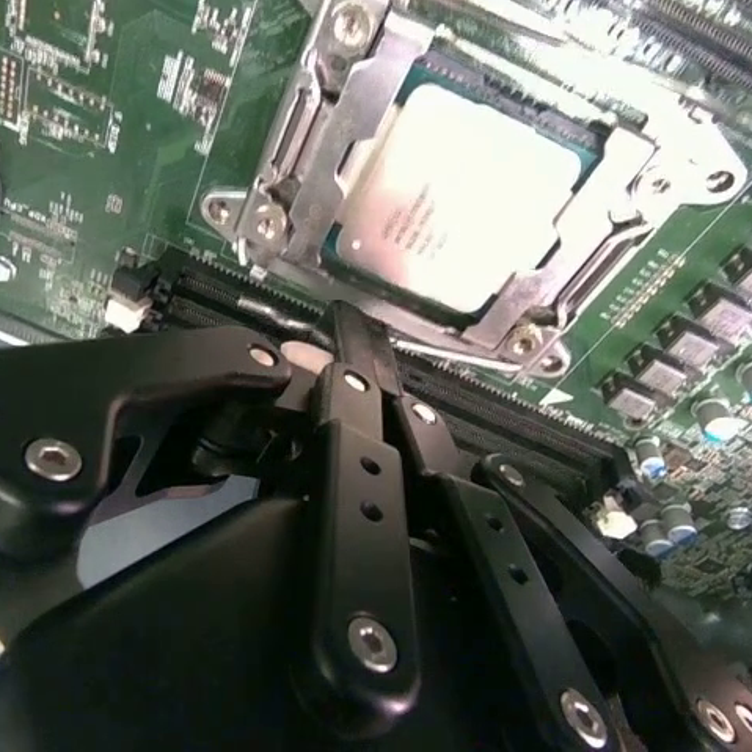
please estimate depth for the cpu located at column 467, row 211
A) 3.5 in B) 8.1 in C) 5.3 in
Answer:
C)
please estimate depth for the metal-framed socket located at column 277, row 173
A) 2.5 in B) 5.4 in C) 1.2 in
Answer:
B)
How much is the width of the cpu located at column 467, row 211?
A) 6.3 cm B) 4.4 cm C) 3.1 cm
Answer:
B)
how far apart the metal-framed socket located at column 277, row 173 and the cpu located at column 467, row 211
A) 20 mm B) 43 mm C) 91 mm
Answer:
B)
